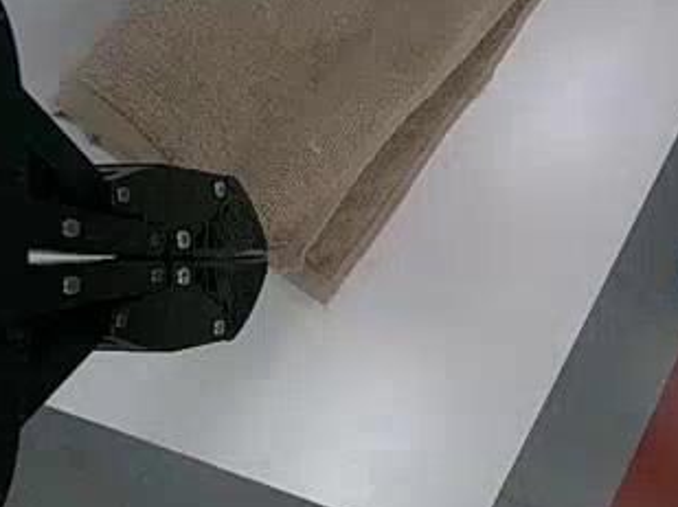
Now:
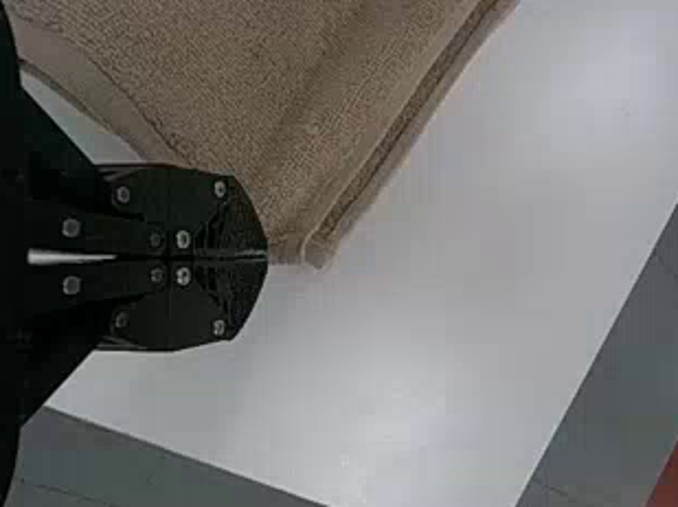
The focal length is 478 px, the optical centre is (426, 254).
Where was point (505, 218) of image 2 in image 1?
[485, 260]
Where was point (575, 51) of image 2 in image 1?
[541, 123]
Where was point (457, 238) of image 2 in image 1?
[447, 278]
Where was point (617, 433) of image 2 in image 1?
[579, 445]
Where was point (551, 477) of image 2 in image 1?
[518, 489]
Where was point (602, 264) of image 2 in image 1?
[564, 296]
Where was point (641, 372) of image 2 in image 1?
[600, 385]
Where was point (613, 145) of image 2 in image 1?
[571, 198]
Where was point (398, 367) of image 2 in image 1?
[398, 386]
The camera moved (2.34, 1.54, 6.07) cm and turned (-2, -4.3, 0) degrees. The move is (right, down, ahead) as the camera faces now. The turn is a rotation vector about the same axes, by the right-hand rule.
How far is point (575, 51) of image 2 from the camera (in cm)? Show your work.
In image 1: (541, 123)
Lens distortion: small
Without the rotation = (541, 123) rotated by (2, 4.3, 0) degrees = (581, 102)
Shift in y = 102 - 51 = 51 px
Pixels from centre = 102 - 254 = -152 px
Depth = (focal length * move down - pixels from centre * move ahead) / shift = (478 * 1.54 - (-152) * 6.07) / 51 = (736.12 - (-922.64)) / 51 = 1658.76 / 51 = 32.5 cm
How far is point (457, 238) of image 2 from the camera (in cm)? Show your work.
In image 1: (447, 278)
Lens distortion: small
Without the rotation = (447, 278) rotated by (2, 4.3, 0) degrees = (483, 261)
Shift in x = 483 - 457 = 26 px
Pixels from centre = 483 - 426 = 57 px
Depth = (focal length * move right - pixels from centre * move ahead) / shift = (478 * 2.34 - 57 * 6.07) / 26 = (1118.52 - 345.99) / 26 = 772.53 / 26 = 29.7 cm
